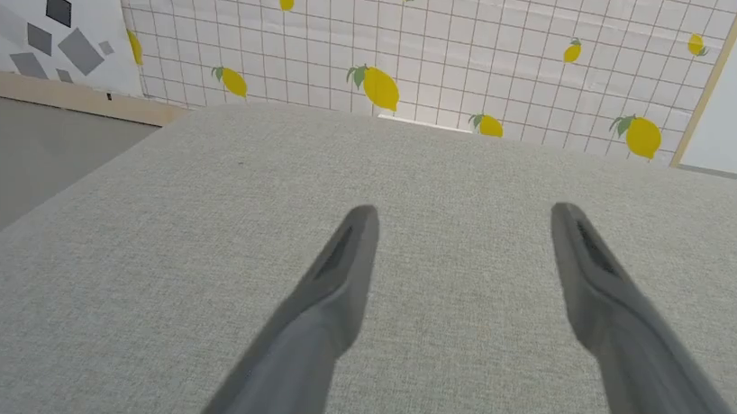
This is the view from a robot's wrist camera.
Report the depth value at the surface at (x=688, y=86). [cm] about 79.7 cm
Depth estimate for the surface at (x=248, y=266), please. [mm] about 289 mm
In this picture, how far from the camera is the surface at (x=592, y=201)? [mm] about 358 mm
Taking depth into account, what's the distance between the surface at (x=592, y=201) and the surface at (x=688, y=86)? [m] about 0.680 m
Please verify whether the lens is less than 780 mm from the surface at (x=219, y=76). no
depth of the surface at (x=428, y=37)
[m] about 0.899 m
